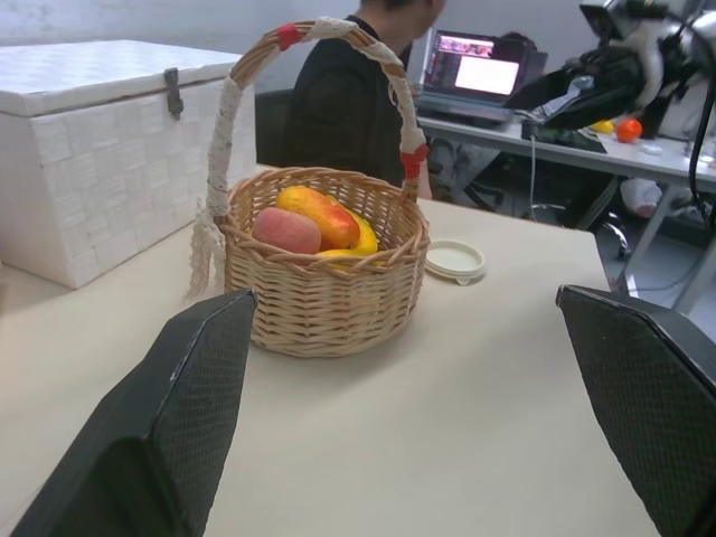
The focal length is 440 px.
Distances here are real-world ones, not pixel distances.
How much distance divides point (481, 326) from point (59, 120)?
1.437ft

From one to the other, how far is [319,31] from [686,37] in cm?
29.2

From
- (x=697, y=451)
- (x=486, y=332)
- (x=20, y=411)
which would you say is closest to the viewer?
(x=697, y=451)

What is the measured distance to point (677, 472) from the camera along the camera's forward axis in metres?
0.065

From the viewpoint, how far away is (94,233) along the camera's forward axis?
1.461ft

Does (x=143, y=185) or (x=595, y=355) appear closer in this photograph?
(x=595, y=355)

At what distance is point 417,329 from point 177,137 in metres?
0.358

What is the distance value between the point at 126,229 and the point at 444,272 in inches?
14.27

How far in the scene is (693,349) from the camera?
65mm

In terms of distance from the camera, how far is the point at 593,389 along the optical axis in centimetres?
8.9

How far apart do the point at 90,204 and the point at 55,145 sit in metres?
0.065

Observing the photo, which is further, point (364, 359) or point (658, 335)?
point (364, 359)

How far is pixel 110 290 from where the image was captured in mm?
451

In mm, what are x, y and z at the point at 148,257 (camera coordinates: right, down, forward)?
(-237, -17, 510)

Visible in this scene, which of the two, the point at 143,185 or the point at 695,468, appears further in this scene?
the point at 143,185

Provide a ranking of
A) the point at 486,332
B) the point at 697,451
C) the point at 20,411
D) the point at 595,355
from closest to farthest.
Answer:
the point at 697,451
the point at 595,355
the point at 20,411
the point at 486,332

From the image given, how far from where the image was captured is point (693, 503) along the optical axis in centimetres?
6.2

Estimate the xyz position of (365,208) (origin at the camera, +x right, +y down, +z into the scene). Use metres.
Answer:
(0.013, -0.070, 0.485)

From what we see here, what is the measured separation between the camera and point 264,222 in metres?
0.376

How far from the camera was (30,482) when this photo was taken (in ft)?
0.910

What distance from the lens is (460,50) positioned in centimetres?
129.8

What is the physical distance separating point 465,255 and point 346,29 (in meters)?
0.347

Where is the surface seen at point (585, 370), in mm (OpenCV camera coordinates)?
(49, 21, 91)
